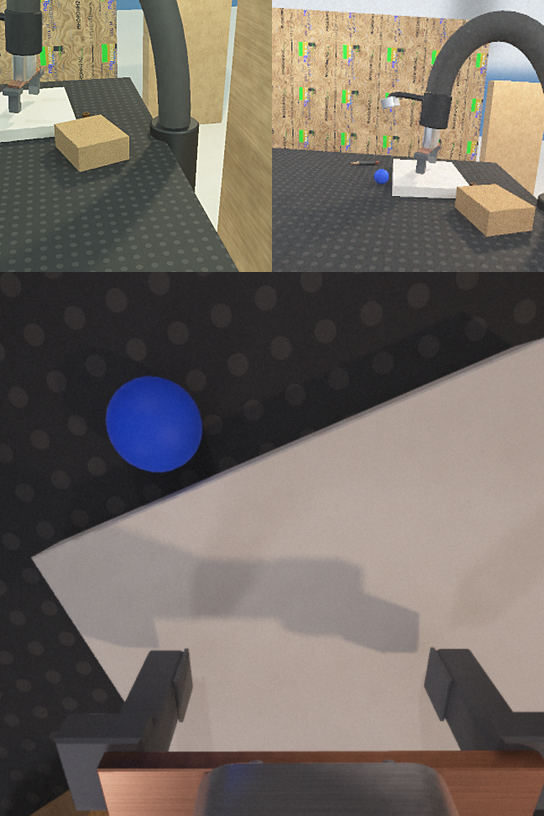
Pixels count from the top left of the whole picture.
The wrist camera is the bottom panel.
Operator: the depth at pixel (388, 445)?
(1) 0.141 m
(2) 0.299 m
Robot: 1
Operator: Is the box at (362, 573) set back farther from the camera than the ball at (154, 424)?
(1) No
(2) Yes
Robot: 2
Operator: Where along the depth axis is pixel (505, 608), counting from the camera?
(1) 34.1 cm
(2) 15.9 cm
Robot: 2
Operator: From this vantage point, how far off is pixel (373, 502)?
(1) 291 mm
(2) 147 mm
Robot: 2
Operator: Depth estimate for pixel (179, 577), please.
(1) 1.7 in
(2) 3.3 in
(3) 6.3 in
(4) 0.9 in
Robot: 3
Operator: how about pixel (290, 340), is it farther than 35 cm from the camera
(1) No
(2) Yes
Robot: 1
